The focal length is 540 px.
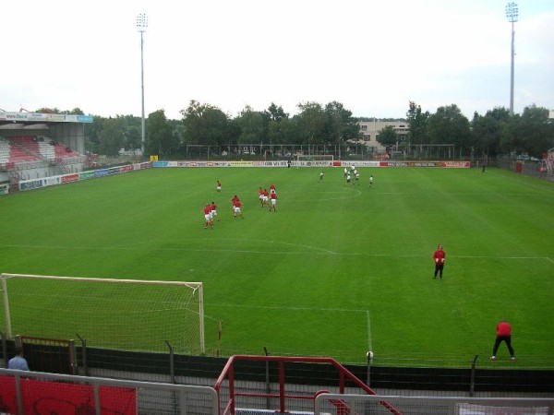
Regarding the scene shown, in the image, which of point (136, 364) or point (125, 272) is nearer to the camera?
point (136, 364)

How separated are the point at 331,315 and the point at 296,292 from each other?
2.48m

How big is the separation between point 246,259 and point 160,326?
27.0 ft

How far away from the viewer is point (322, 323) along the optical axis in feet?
53.4

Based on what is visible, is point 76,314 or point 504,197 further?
point 504,197

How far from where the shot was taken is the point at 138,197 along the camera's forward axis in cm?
4528

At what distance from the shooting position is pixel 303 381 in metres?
10.4

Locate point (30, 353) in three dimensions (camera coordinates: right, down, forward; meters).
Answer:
(-5.52, 3.27, 11.98)

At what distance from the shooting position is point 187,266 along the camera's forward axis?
74.3 feet

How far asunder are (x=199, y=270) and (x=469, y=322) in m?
10.7

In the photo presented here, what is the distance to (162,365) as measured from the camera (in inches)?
433

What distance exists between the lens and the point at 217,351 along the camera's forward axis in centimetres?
1383

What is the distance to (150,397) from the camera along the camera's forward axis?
8594mm

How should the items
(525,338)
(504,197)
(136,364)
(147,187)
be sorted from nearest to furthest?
(136,364)
(525,338)
(504,197)
(147,187)

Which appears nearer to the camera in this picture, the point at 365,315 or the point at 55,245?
the point at 365,315

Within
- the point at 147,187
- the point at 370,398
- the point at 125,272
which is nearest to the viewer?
the point at 370,398

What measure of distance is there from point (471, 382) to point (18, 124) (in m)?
69.3

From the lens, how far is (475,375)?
33.7ft

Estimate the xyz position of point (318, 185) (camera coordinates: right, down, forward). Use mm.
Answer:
(4076, -2152, 53219)

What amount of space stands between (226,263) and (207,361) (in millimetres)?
12496

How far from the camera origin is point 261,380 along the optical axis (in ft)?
34.3

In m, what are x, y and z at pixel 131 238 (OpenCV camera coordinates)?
(-7.69, 1.63, 28.36)

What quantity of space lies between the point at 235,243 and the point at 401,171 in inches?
1951
